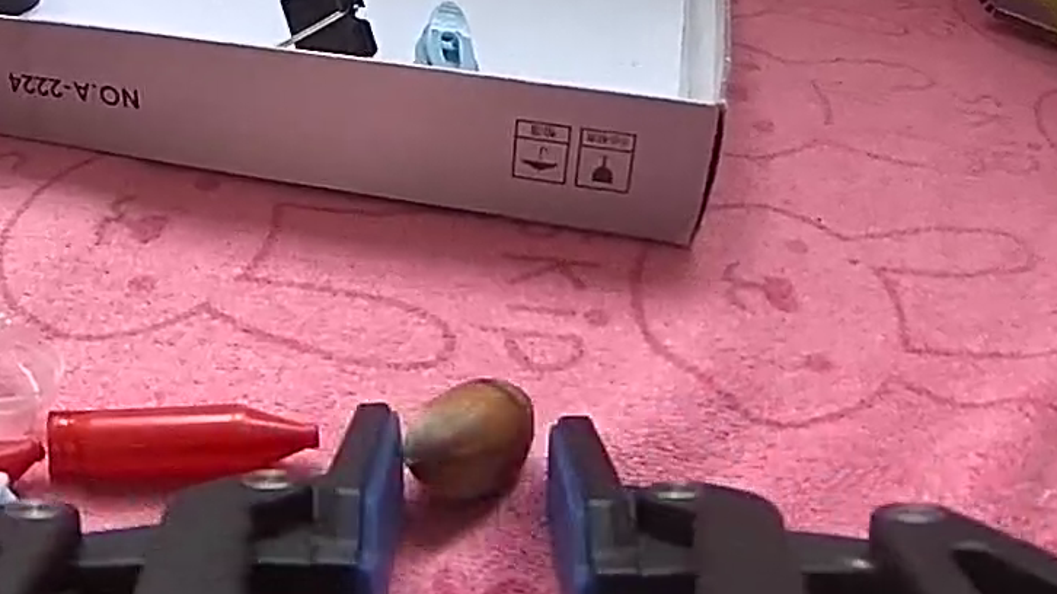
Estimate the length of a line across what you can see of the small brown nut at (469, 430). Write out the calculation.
Real size ≈ 1.9 cm
Edge pixels: (469, 382), (469, 503)
Size in the image = 503 − 382 = 121 px
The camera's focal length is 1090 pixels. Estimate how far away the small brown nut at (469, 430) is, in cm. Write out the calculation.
Distance = focal length × real size ÷ size in the image = 1090 × 1.9 ÷ 121 = 17.1 cm
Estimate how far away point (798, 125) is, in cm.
30.3
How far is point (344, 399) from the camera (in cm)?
19.5
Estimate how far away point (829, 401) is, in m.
0.200
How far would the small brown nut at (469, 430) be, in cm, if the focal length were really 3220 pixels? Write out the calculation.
Distance = focal length × real size ÷ size in the image = 3220 × 1.9 ÷ 121 = 50.6 cm
